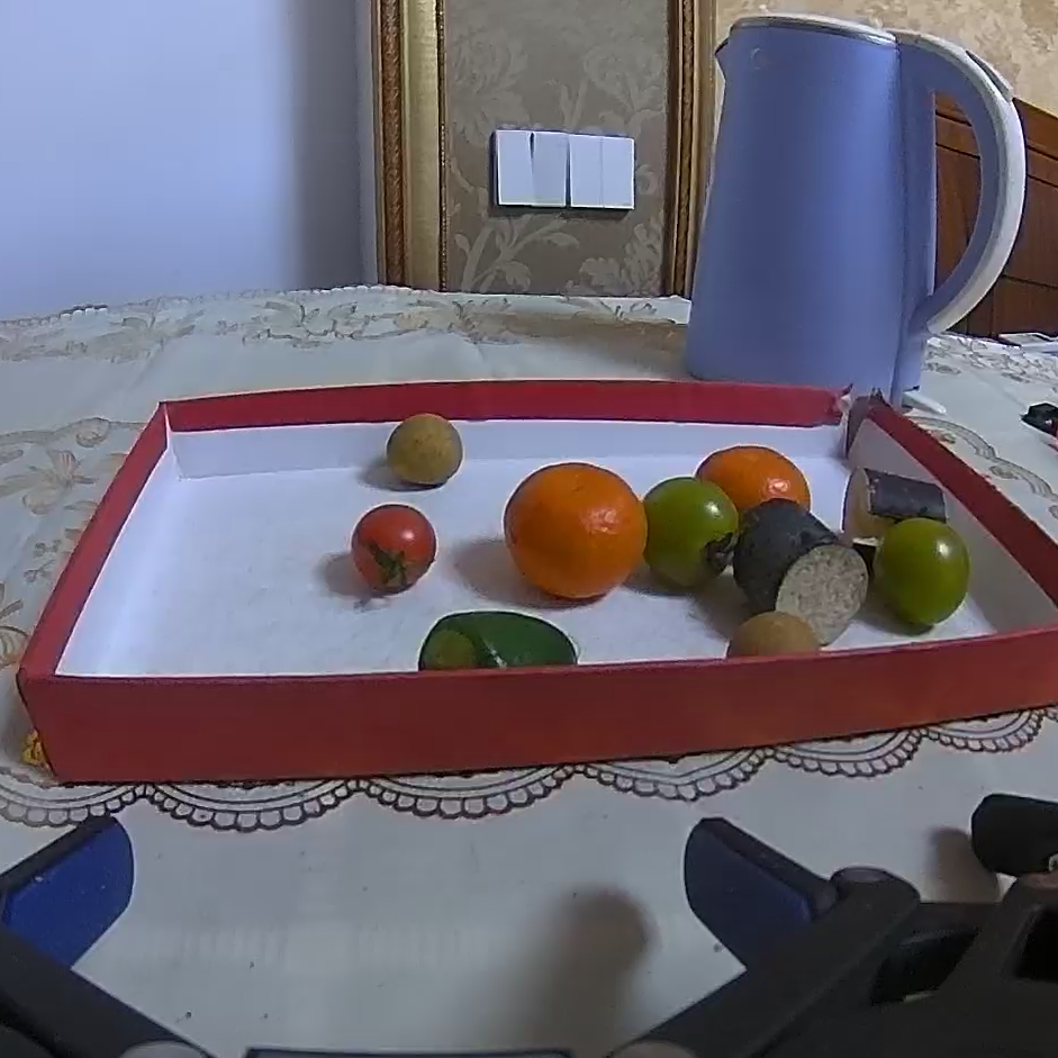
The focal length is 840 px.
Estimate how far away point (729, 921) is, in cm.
11.5
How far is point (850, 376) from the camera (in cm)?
40.7
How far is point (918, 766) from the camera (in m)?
0.194
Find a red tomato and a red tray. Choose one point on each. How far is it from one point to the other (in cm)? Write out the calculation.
Red tomato: at (392, 540), depth: about 25.2 cm
Red tray: at (206, 636), depth: about 24.6 cm
Difference across the image: about 6.3 cm
Depth difference = 25.2 - 24.6 = 0.6 cm
Total distance = sqrt(difference across the image^2 + depth difference^2) = sqrt(6.3^2 + 0.6^2) = 6.3 cm
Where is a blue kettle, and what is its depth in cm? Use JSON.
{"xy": [812, 287], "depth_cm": 38.9}
